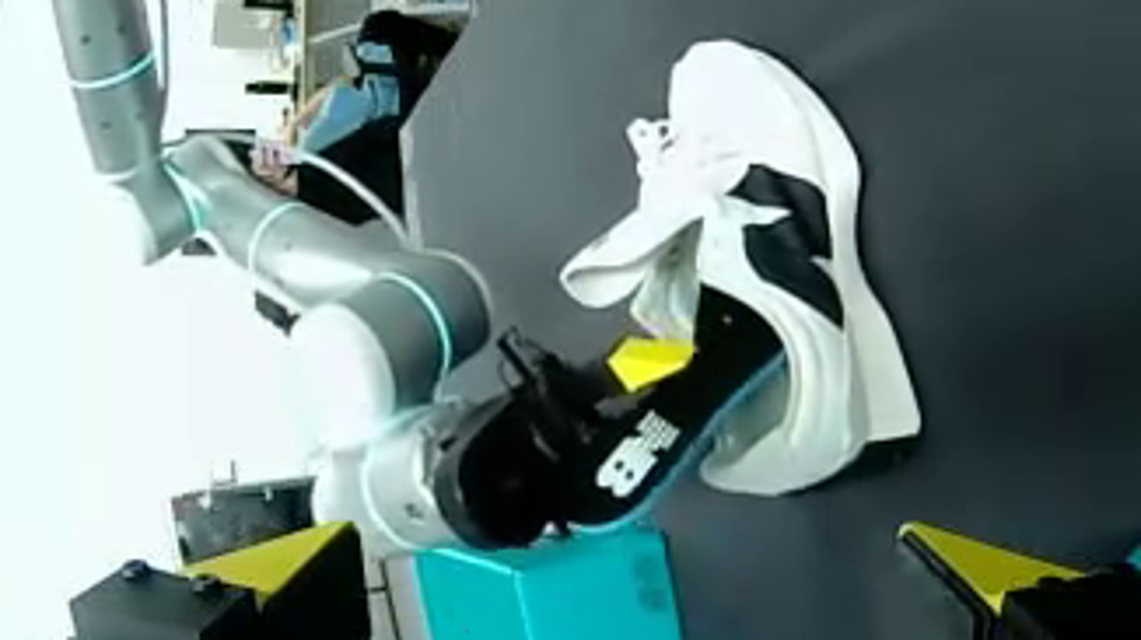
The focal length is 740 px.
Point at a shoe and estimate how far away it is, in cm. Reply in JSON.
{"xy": [750, 180], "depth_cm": 41.5}
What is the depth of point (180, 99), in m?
3.022
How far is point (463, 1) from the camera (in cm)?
289.4
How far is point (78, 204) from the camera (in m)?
2.641
